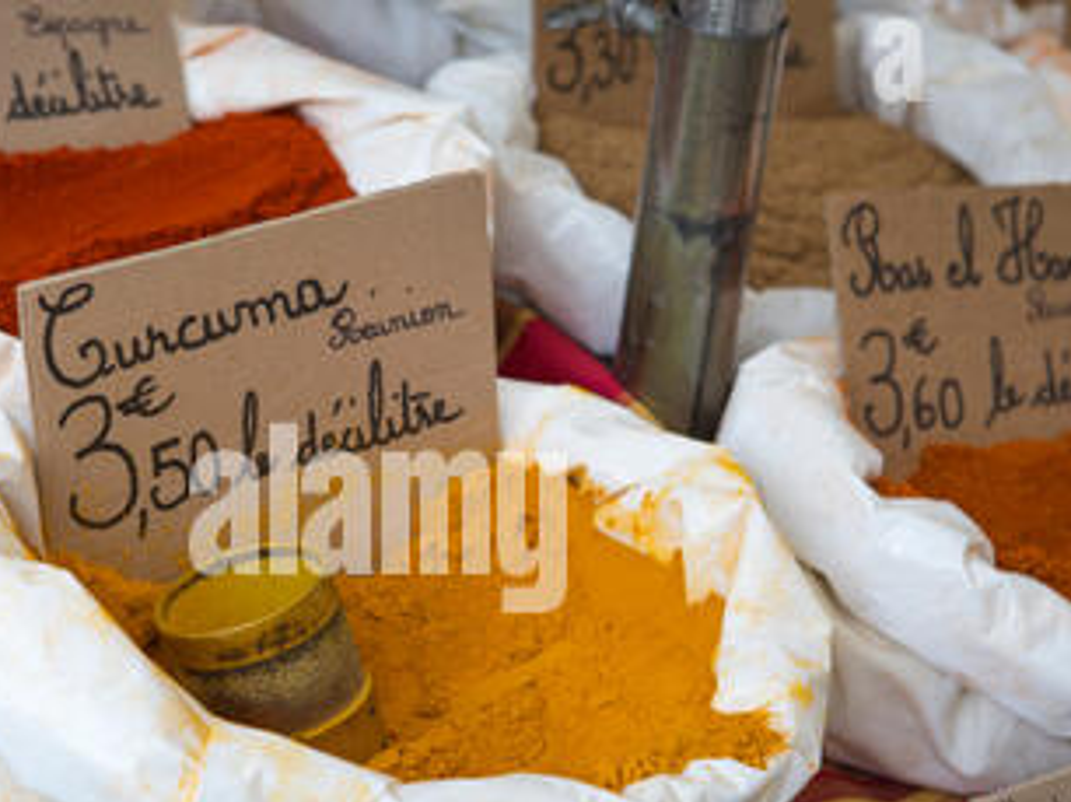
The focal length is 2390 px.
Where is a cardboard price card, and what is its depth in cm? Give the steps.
Pixel: (257, 362)
Edges: (40, 450), (491, 267)
Size in the image = sqrt((491 - 40)**2 + (450 - 267)**2) = 487 px
Real size ~ 20.8 cm
Distance = focal length * real size / size in the image = 2390 * 20.8 / 487 = 102.1 cm
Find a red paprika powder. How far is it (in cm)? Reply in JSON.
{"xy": [50, 204], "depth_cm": 121.2}
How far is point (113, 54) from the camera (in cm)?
126.1
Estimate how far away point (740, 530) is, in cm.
100.4
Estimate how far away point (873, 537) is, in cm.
103.1
